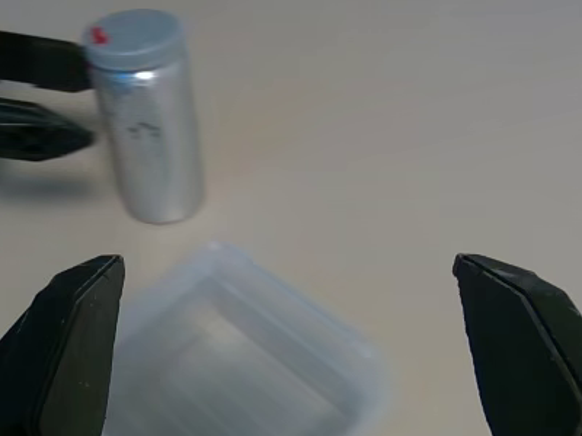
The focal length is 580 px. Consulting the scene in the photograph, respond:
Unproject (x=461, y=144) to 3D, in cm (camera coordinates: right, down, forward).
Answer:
(11.7, -5.0, 40.9)

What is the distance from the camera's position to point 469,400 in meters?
0.263

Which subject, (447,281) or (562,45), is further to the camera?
(562,45)

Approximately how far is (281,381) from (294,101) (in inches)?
9.82

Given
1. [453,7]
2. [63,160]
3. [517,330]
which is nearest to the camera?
[517,330]

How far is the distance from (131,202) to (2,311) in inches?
3.87

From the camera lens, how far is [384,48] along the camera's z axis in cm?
51.5

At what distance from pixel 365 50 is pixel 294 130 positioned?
0.136 m

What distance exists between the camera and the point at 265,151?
0.406 m

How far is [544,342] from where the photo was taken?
0.092 meters

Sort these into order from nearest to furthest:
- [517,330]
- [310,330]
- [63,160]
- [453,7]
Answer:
[517,330] < [310,330] < [63,160] < [453,7]

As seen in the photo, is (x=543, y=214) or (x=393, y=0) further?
(x=393, y=0)

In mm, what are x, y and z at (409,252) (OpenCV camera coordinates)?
(67, 20, 333)

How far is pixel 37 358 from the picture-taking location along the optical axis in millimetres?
83

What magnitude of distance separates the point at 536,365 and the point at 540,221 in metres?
0.279

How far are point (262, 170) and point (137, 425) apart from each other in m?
0.194

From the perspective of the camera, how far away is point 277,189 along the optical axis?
0.376 meters

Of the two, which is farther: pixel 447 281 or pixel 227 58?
pixel 227 58

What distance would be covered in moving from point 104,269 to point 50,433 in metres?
0.039

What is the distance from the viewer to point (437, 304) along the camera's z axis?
0.305 metres

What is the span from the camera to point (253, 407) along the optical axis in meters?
0.261

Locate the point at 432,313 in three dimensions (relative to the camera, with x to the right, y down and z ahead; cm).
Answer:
(7.3, 4.9, 30.1)

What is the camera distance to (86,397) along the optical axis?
9.4 cm
